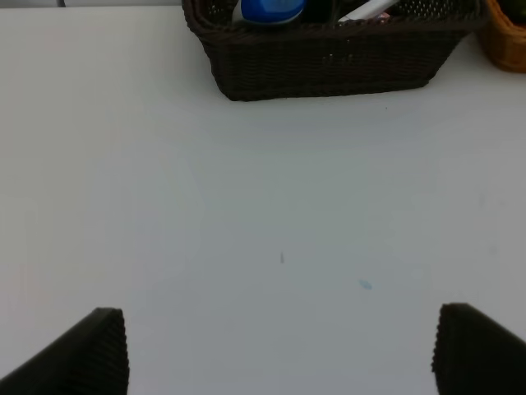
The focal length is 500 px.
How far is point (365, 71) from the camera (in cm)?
51.8
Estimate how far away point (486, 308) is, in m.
0.416
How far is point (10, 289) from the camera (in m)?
0.402
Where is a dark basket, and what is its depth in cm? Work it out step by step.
Position in the image: (329, 62)
Edge pixels: (204, 50), (452, 50)
Apparent size = 452 − 204 = 248 px
Physical size ≈ 25.0 cm
Depth = focal length × physical size / apparent size = 500 × 25.0 / 248 = 50.4 cm
